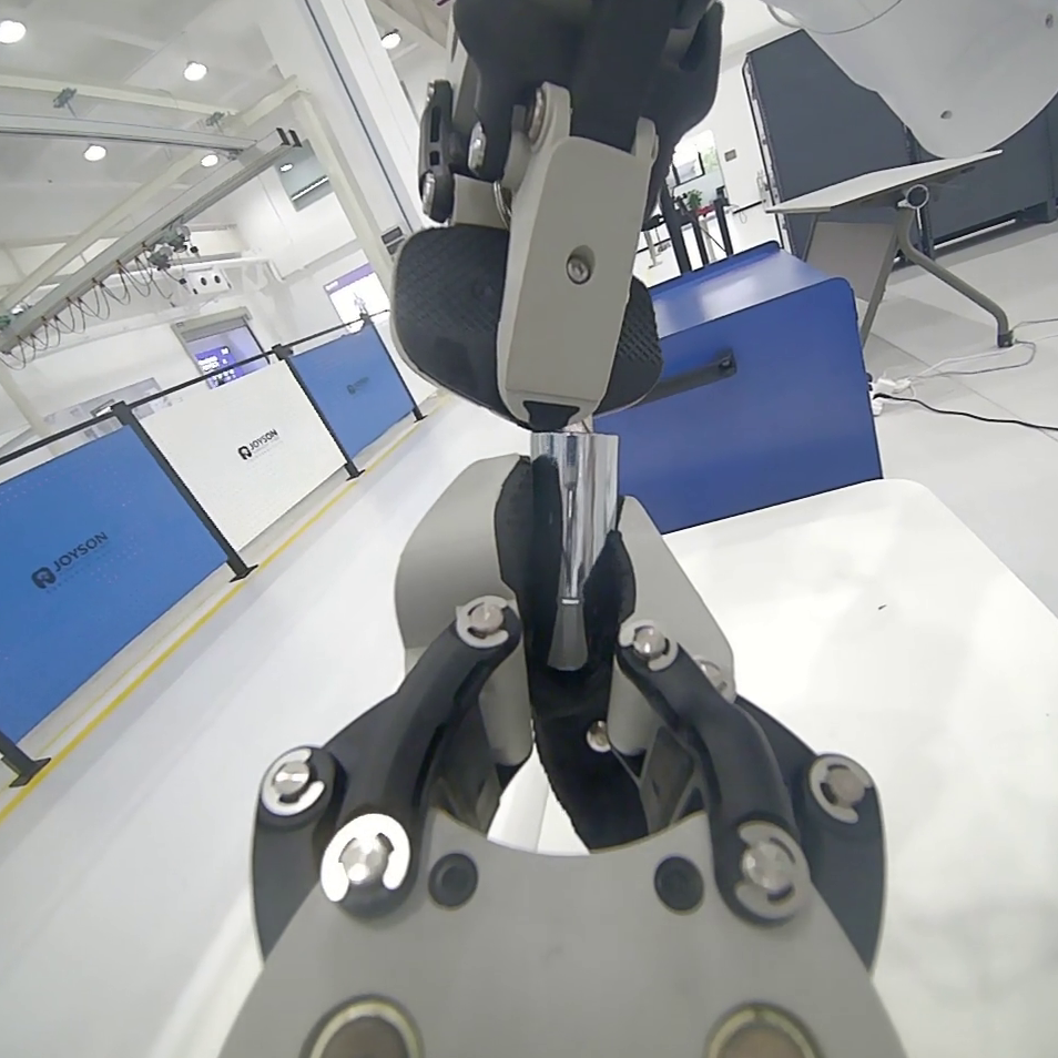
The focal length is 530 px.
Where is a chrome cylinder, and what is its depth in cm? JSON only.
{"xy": [587, 460], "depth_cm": 11.2}
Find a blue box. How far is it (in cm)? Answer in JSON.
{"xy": [784, 427], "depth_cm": 63.7}
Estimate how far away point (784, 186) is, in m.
3.509
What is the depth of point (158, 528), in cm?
292.4
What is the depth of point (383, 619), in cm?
208.1
